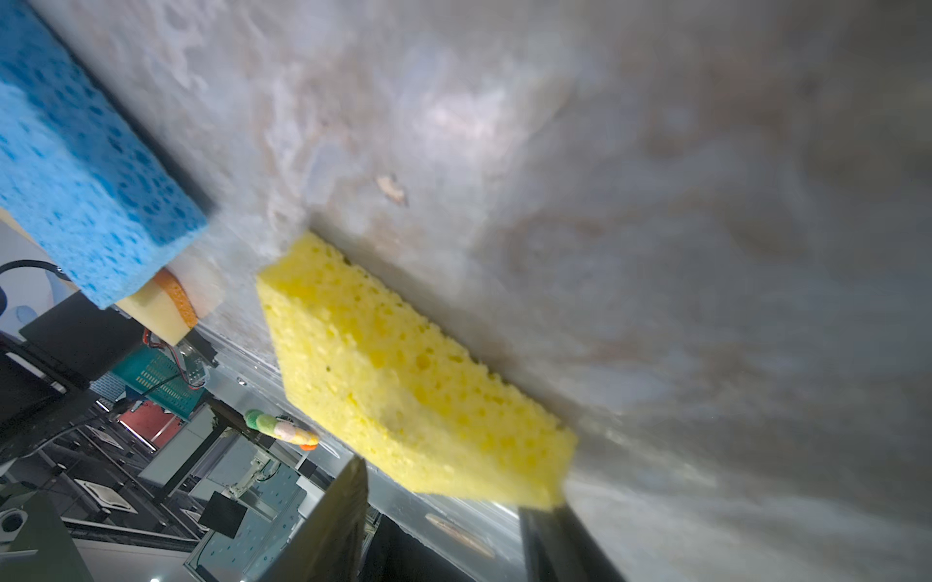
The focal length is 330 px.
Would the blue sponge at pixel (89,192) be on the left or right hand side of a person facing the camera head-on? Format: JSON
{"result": "right"}
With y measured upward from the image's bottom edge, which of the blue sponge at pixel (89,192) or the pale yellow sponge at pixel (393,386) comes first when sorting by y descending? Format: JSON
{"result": "the blue sponge"}
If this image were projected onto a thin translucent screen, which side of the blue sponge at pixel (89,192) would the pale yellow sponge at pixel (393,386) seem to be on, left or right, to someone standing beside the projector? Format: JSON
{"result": "right"}
